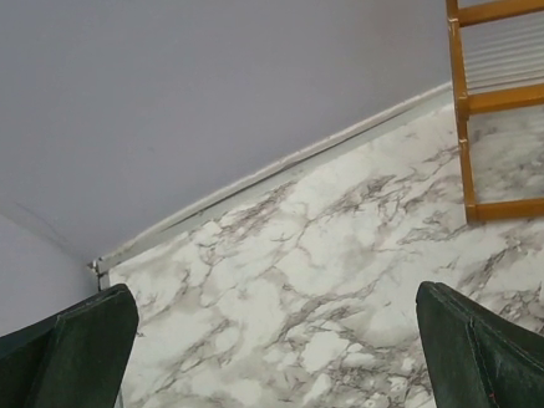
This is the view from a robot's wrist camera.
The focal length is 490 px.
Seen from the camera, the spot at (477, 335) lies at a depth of 9.8 cm.
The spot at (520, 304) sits 49.7 cm from the camera.
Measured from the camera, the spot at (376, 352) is 52.8 cm away.
